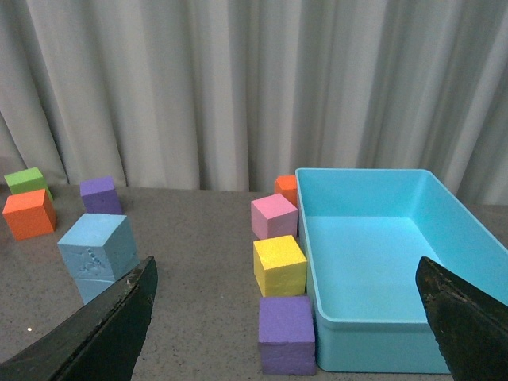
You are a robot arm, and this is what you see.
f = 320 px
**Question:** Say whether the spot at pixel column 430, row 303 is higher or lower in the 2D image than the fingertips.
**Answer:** lower

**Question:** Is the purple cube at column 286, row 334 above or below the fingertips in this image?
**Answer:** below

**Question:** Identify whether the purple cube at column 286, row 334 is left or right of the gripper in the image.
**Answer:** right

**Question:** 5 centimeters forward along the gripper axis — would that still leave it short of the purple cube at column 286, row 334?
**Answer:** yep

